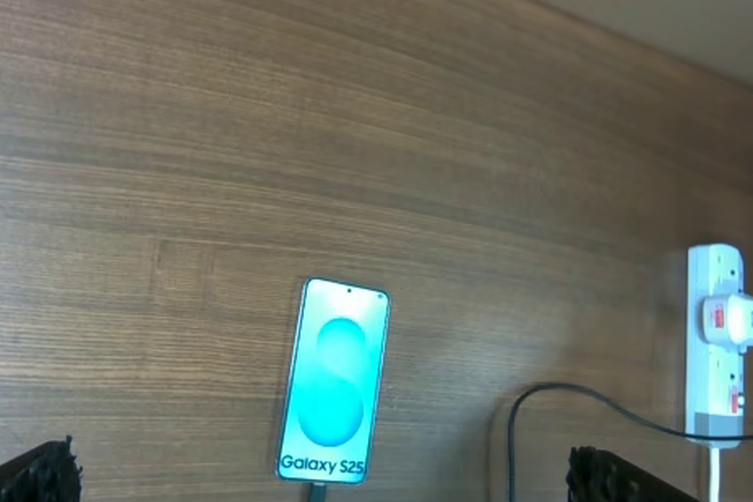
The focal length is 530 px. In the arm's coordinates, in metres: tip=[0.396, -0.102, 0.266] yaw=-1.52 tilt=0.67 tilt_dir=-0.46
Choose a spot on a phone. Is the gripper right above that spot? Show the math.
Phone: pixel (344, 309)
Where the gripper would land: (181, 383)
Gap right in the picture ≈ 0.117 m
Gap up in the picture ≈ 0.054 m
Picture right, in the arm's axes = (cos(yaw), sin(yaw)) = (cos(-1.52), sin(-1.52)) = (0.051, -0.999)
Picture up, in the arm's axes = (-sin(yaw), cos(yaw)) = (0.999, 0.051)
Move = gap right × picture right + gap up × picture up = 0.117 × (0.051, -0.999) + 0.054 × (0.999, 0.051) = (0.060, -0.114) m
Target = tip + move = (0.396, -0.102) + (0.060, -0.114) = (0.456, -0.216) m
Length of the move = √(0.060² + (-0.114)²) = 0.129 m
Lined up (within 0.02 m)? 0.129 ≥ 0.02, so no
